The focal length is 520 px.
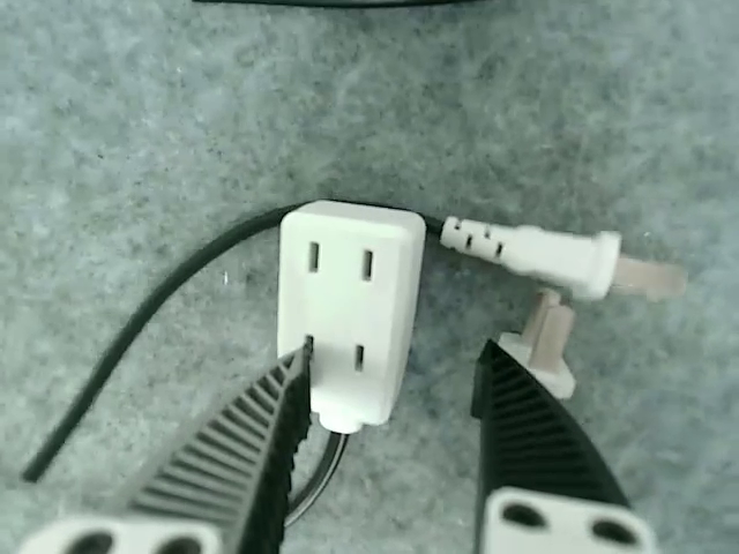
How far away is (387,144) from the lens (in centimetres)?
13.1

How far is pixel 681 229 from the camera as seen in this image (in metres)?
0.13

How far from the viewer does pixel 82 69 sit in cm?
13.1

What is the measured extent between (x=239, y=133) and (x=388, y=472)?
0.10m

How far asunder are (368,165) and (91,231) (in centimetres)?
7.4

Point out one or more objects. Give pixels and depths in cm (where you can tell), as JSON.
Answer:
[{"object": "loose white two-prong plug", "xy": [544, 252], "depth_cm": 11.8}, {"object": "black cord", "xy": [131, 328]}, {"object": "white outlet socket block", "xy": [345, 313], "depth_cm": 11.3}]

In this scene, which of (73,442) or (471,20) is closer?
(471,20)

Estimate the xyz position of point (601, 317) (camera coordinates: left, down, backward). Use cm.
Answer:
(-6.1, 1.0, -13.6)

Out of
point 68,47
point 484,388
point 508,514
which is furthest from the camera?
point 68,47

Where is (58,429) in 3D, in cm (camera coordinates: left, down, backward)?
(8.7, 4.3, -14.6)

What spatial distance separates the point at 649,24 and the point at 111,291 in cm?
15.0

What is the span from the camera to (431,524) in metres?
0.15

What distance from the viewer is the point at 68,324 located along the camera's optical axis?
141 mm

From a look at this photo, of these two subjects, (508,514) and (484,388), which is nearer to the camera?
(508,514)

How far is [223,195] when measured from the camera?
0.13m

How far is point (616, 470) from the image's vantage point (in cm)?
14.3

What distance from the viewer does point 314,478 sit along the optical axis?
14.6cm

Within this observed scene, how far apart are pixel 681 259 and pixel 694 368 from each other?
30mm
